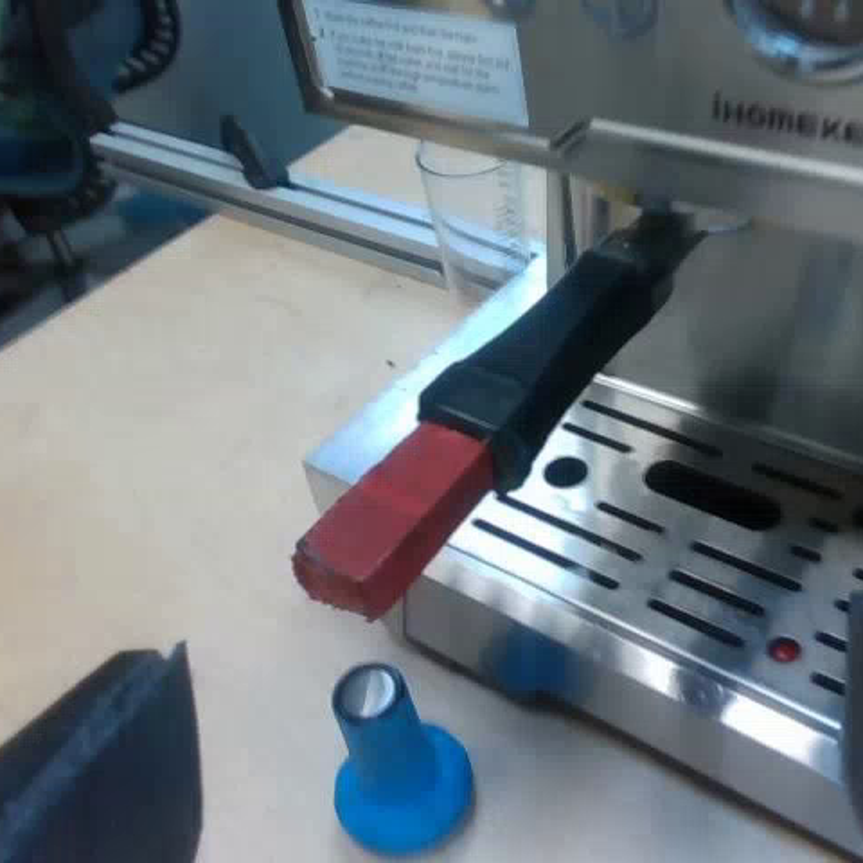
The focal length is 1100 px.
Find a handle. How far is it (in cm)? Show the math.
Position in the image: (572, 342)
Edge pixels: (450, 367), (543, 443)
Span in the image = √((543 - 450)² + (443 - 367)²) = 120 px
Actual span ≈ 2.9 cm
Distance = focal length × actual span / span in the image = 1100 × 2.9 / 120 = 26.6 cm
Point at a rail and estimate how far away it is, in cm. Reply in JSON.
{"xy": [335, 213], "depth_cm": 67.1}
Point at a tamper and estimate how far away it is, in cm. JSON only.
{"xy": [392, 756], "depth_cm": 36.5}
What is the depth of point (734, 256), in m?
0.401
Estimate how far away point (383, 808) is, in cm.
38.2
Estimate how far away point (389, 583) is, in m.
0.238
